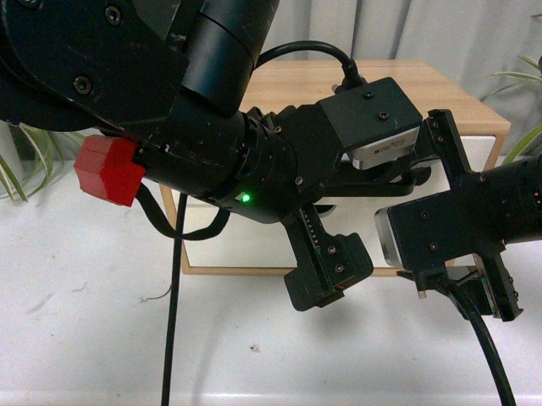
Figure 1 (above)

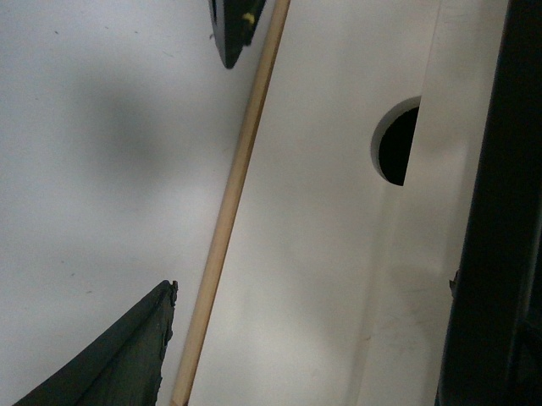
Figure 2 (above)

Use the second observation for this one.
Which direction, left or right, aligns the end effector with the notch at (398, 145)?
right

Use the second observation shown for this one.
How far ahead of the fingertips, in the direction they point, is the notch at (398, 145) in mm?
66

